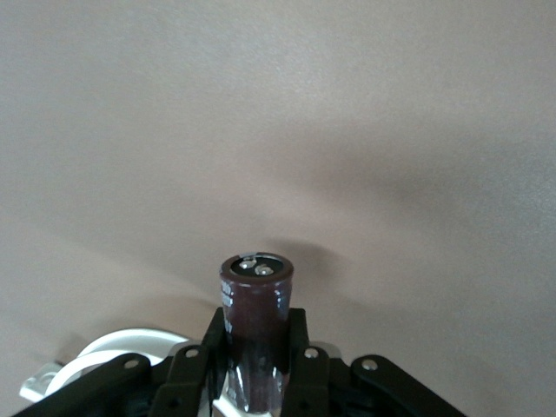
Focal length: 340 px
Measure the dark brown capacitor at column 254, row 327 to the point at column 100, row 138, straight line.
about 138 mm
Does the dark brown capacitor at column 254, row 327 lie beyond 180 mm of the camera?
nope
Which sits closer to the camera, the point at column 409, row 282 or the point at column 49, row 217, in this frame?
the point at column 409, row 282
